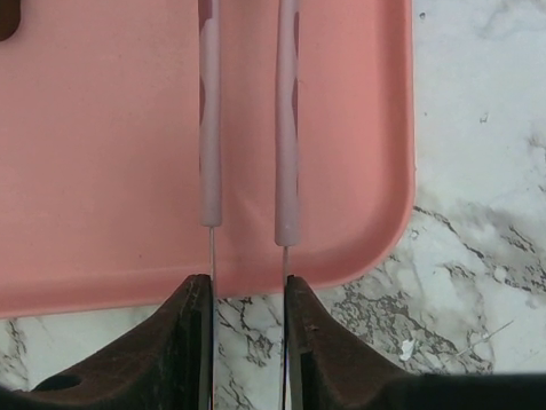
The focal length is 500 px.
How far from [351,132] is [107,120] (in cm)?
8.5

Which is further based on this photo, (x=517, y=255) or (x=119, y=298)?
(x=517, y=255)

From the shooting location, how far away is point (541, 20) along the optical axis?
0.599ft

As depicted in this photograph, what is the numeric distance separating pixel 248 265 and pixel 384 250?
1.90 inches

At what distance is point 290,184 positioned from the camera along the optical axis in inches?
5.56

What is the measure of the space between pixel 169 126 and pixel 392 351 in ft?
0.394

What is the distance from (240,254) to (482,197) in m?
0.094

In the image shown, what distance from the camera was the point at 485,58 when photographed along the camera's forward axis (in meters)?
0.182

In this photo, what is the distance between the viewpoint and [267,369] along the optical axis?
0.622 feet

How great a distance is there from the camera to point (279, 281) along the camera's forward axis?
0.180 m

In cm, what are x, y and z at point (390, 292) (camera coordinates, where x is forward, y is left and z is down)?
(19.1, -4.5, 3.4)

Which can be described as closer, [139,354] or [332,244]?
[139,354]

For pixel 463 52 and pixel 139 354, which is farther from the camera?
pixel 463 52

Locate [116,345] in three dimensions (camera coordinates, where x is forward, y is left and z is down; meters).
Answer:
(0.090, 0.029, 0.026)

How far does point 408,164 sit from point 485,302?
7.0cm

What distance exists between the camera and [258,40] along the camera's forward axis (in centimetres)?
17.0

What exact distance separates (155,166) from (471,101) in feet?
0.383

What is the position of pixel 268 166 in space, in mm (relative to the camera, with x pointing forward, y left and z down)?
(176, 2, -13)

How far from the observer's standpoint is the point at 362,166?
0.180 meters

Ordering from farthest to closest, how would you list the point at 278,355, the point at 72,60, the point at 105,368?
the point at 278,355 > the point at 72,60 > the point at 105,368

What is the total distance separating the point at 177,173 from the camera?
173 mm

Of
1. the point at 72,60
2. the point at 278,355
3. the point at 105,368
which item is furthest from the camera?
the point at 278,355

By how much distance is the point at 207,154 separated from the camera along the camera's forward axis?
0.140 meters
